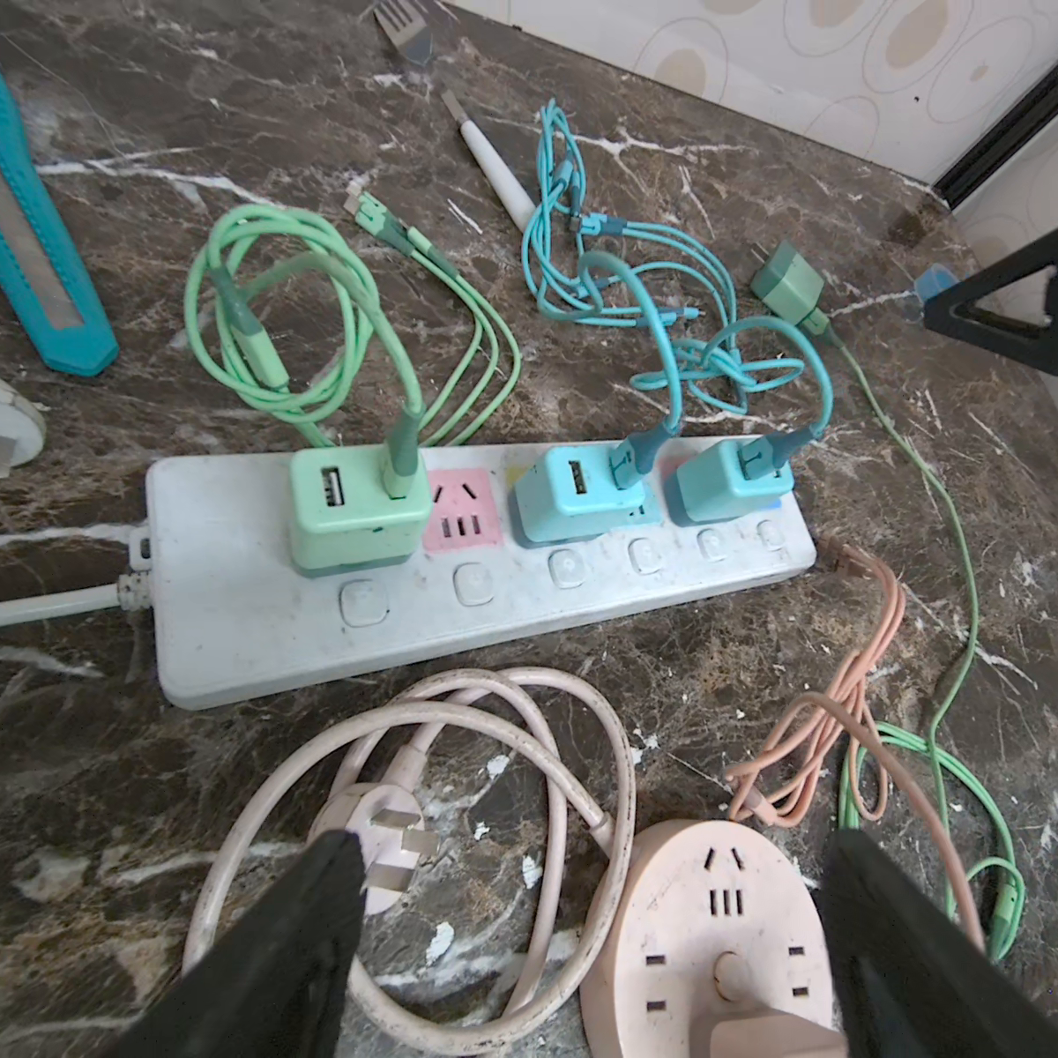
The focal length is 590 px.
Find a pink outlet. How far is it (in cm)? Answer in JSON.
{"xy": [460, 512], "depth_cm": 24.3}
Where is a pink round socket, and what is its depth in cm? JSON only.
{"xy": [714, 915], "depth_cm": 22.8}
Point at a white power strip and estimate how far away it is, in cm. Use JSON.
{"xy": [485, 567], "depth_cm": 23.8}
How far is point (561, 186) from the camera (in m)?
0.362
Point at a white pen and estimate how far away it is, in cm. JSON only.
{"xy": [498, 179], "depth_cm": 36.0}
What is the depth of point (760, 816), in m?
0.277
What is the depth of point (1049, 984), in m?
0.329
